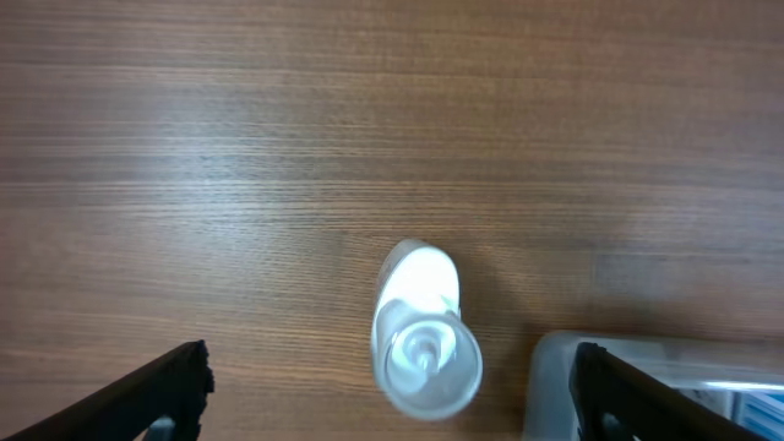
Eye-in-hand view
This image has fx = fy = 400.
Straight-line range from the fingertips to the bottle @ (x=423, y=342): 2.6 centimetres.
